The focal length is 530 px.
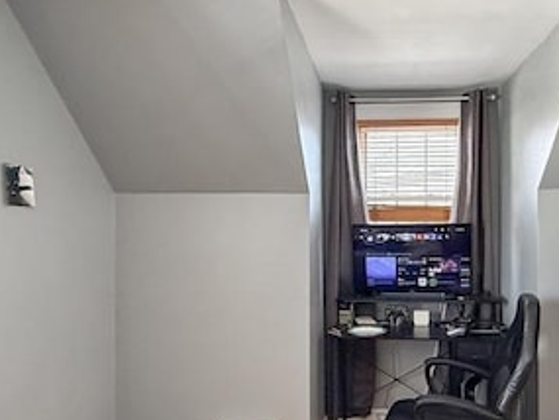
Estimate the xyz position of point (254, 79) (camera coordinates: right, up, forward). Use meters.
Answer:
(-0.09, 0.55, 2.31)

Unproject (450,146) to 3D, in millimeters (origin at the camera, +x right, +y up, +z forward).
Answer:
(1192, 434, 3500)

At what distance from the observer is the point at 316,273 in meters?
2.97

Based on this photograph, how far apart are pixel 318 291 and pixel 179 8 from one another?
169 centimetres

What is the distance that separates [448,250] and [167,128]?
1823 mm

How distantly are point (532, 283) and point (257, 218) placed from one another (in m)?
1.51

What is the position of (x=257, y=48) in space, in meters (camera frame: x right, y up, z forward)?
(-0.07, 0.65, 2.20)

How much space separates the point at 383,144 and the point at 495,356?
1638 millimetres

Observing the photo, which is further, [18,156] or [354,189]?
[354,189]

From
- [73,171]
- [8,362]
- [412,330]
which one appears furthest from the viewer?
[412,330]

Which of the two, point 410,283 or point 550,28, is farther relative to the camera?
point 410,283

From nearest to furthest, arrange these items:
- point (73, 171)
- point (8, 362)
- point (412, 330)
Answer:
1. point (8, 362)
2. point (73, 171)
3. point (412, 330)

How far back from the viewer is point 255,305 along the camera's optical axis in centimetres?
276

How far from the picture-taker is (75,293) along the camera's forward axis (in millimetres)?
2556

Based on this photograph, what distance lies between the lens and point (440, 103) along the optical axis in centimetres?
348

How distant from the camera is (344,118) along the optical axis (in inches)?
137

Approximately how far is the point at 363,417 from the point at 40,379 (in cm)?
201

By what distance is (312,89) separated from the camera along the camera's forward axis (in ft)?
10.0

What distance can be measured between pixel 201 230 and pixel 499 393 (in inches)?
65.6

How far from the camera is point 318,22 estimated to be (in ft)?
8.01

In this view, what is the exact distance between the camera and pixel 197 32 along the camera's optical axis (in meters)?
2.20

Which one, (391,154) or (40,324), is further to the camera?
(391,154)

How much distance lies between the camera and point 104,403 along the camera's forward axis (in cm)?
277
